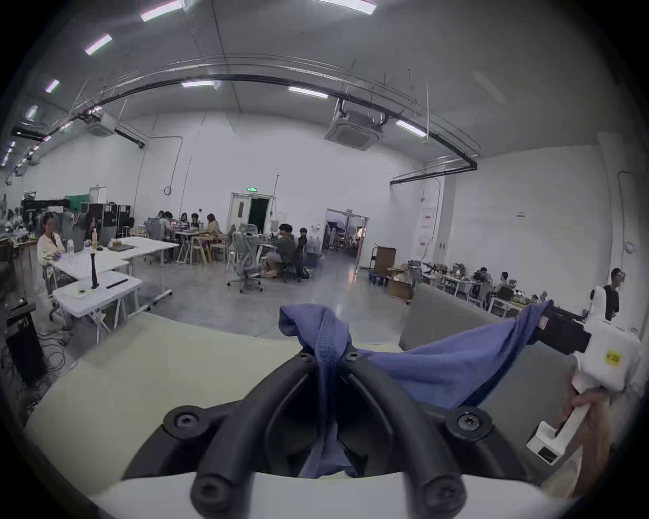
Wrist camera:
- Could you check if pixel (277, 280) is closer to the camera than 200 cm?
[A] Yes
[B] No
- [B]
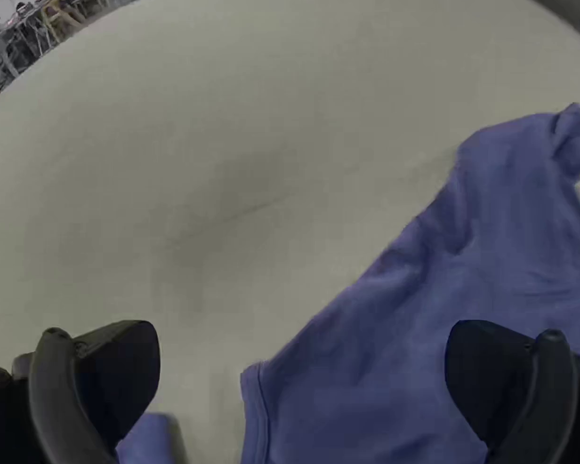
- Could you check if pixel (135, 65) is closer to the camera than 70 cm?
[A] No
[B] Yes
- [B]
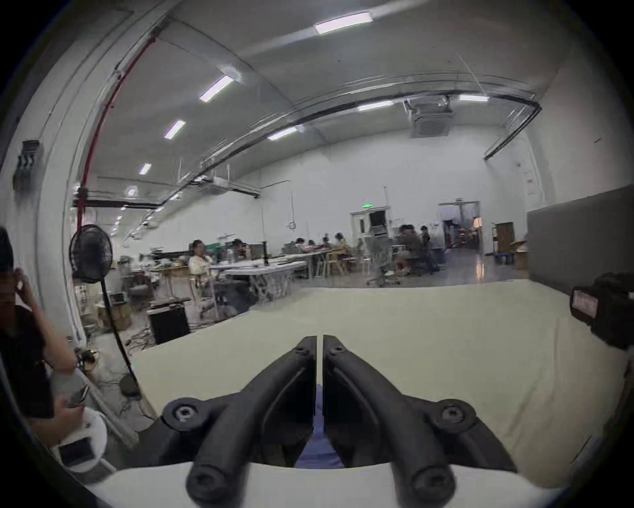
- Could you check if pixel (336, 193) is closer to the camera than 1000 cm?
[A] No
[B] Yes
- [B]
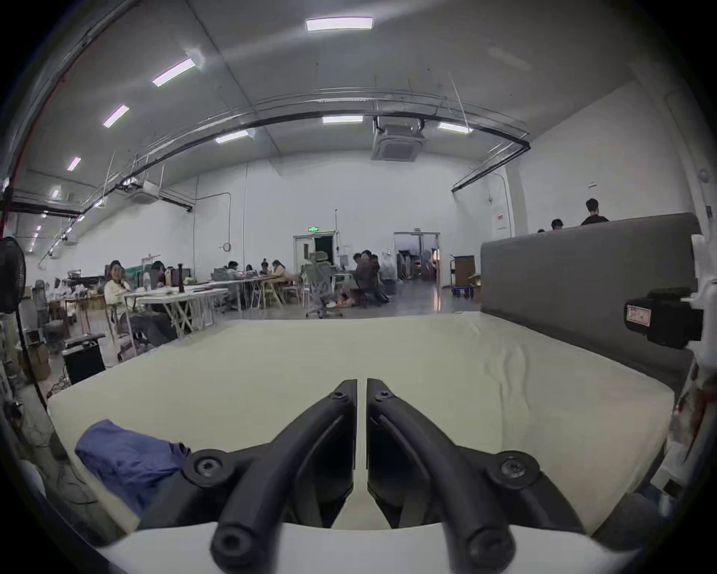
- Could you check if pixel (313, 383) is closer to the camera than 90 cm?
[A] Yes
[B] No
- [A]
